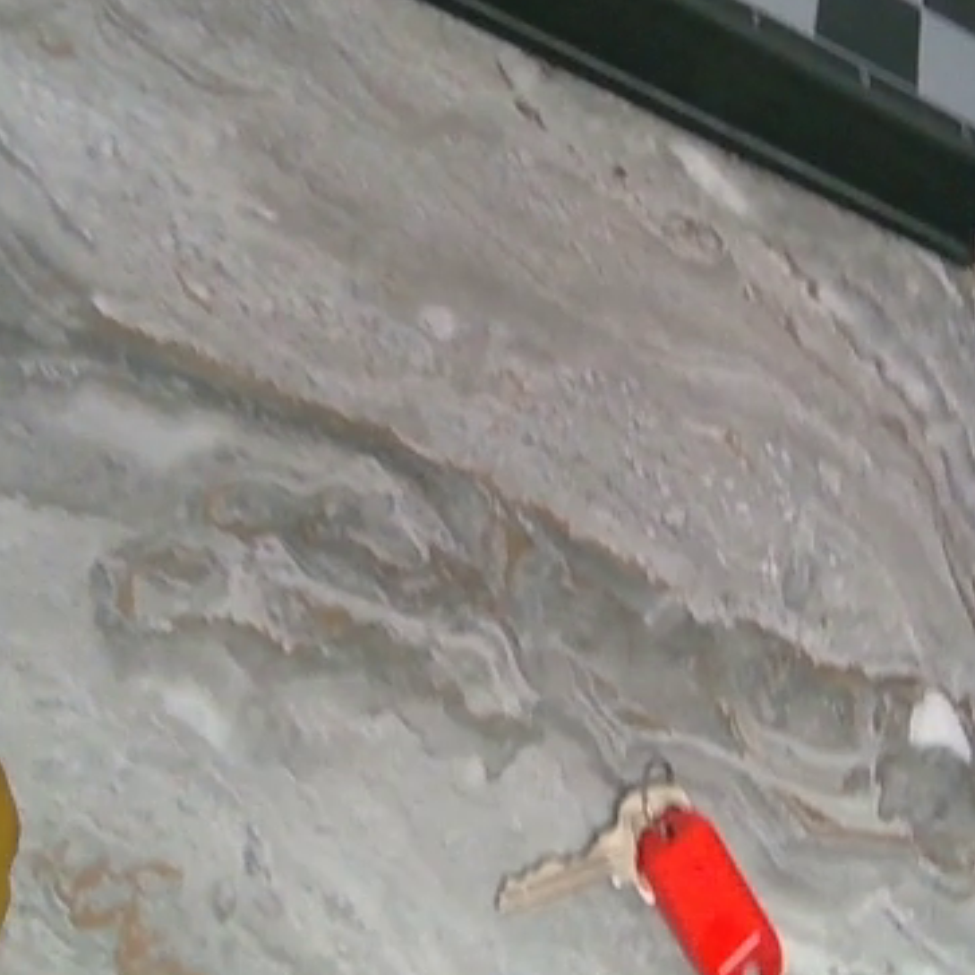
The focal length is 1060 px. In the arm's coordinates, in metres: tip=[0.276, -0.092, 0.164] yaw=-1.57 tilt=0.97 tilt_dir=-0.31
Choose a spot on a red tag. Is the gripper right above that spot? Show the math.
Red tag: at (710, 909)
Going straight down, the gripper lands at: (247, 875)
Gap right in the picture ≈ 0.106 m
Gap up in the picture ≈ -0.006 m
Picture right, in the arm's axes = (cos(yaw), sin(yaw)) = (cos(-1.57), sin(-1.57)) = (0.001, -1.000)
Picture up, in the arm's axes = (-sin(yaw), cos(yaw)) = (1.000, 0.001)
Move = gap right × picture right + gap up × picture up = 0.106 × (0.001, -1.000) + (-0.006) × (1.000, 0.001) = (-0.006, -0.106) m
New position = tip + move = (0.276, -0.092) + (-0.006, -0.106) = (0.270, -0.198) m
Distance to move = √((-0.006)² + (-0.106)²) = 0.106 m
Lined up (within 0.02 m)? 0.106 ≥ 0.02, so no
